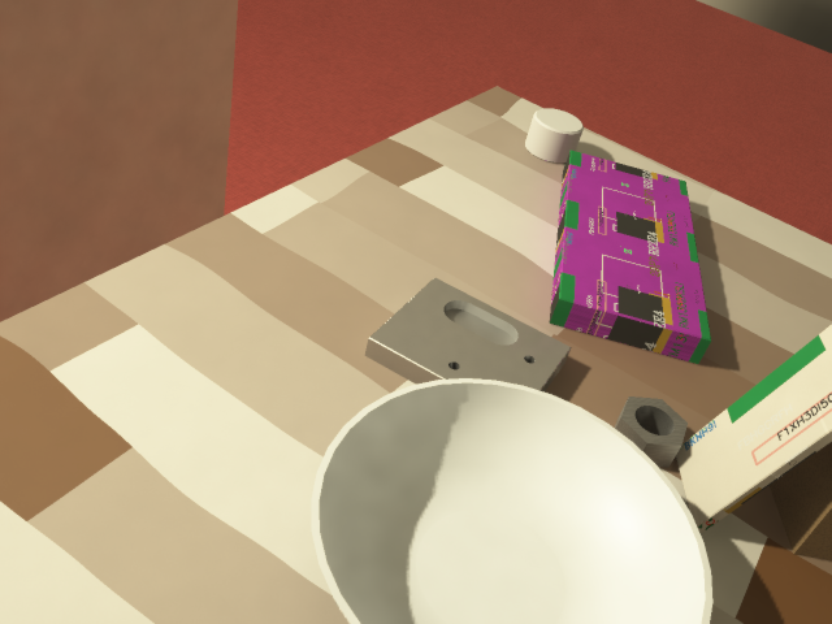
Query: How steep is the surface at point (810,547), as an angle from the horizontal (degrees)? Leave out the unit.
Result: 90
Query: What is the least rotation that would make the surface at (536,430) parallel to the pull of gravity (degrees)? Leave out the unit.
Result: 36
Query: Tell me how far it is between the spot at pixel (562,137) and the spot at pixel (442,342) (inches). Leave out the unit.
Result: 10.6
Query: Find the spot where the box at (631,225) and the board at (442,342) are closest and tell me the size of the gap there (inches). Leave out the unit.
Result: 1.1
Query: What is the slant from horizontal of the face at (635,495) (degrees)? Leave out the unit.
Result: 57
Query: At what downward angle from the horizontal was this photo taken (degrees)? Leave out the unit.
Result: 38
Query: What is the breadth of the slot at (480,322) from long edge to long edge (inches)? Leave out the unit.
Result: 0.9
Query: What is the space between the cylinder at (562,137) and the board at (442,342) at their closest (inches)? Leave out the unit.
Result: 8.5
